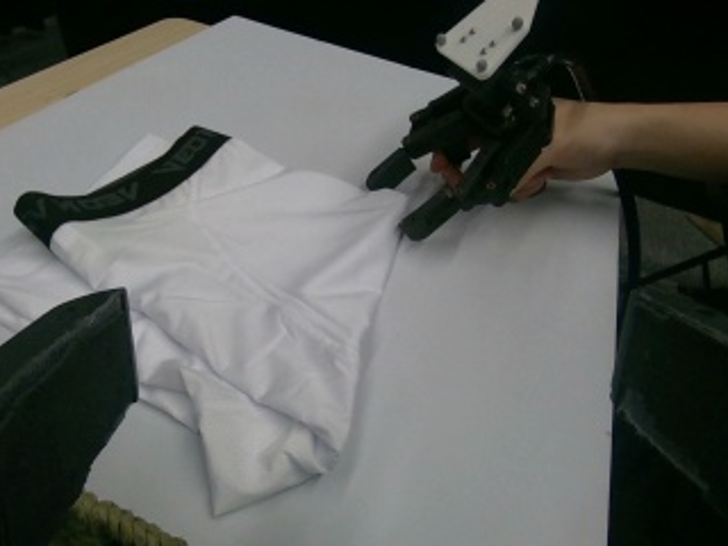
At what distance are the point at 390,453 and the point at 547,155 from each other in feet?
0.824

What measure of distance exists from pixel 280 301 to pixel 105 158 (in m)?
0.215

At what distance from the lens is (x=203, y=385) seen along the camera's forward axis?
0.248 m

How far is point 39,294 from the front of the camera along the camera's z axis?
0.931 ft

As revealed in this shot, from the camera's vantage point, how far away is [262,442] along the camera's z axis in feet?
0.781

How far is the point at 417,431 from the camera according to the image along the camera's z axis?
26.7cm

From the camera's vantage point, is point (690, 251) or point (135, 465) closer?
point (135, 465)

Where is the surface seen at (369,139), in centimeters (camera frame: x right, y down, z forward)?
(0.5, -12.6, 47.0)

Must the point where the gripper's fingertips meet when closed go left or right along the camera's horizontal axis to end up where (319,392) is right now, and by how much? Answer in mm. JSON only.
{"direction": "left", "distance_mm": 25}

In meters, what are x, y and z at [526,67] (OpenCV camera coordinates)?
(0.107, -0.136, 0.334)

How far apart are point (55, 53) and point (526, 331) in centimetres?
225.8

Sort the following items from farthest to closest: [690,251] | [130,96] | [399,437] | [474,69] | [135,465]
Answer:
[690,251] > [130,96] > [474,69] > [399,437] > [135,465]

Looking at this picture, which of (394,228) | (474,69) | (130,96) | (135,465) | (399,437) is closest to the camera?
(135,465)

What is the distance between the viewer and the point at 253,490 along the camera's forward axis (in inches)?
8.98

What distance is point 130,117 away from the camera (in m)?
0.438

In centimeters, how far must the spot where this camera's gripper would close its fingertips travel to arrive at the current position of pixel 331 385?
15.5

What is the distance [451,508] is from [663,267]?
4.578 feet

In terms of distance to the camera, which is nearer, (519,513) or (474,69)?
(519,513)

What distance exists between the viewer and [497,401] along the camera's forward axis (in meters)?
0.288

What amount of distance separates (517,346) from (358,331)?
10.5 centimetres

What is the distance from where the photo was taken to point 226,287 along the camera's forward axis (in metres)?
0.303

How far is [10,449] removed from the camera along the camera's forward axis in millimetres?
53

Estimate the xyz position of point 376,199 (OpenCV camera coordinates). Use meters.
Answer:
(0.009, -0.058, 0.389)

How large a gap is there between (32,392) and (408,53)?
3.559ft

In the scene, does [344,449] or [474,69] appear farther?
[474,69]

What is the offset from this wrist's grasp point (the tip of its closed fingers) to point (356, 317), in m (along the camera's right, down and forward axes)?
(-0.007, 0.019, 0.186)

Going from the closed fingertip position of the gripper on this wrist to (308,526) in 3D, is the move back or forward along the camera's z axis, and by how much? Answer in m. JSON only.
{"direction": "forward", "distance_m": 0.111}
